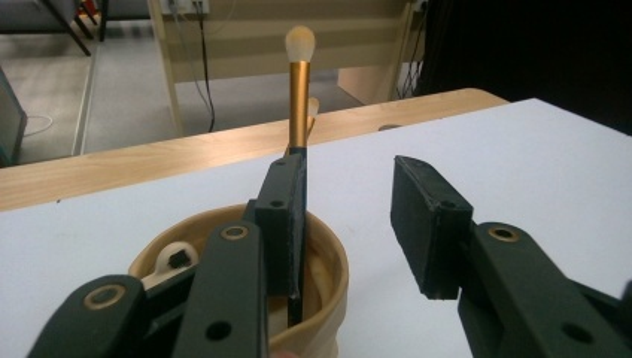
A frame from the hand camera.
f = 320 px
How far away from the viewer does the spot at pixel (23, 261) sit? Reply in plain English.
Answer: From the viewpoint of this photo, the spot at pixel (23, 261) is 0.198 m away.
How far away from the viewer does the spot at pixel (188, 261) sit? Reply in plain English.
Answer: From the viewpoint of this photo, the spot at pixel (188, 261) is 0.120 m away.
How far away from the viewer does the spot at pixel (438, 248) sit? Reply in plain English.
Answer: From the viewpoint of this photo, the spot at pixel (438, 248) is 0.079 m away.
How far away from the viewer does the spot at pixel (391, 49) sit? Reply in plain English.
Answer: From the viewpoint of this photo, the spot at pixel (391, 49) is 1.715 m away.
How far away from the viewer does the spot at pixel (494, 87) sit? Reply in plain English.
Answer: From the viewpoint of this photo, the spot at pixel (494, 87) is 1.105 m away.
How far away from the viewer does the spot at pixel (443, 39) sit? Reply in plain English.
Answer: From the viewpoint of this photo, the spot at pixel (443, 39) is 1.290 m away.
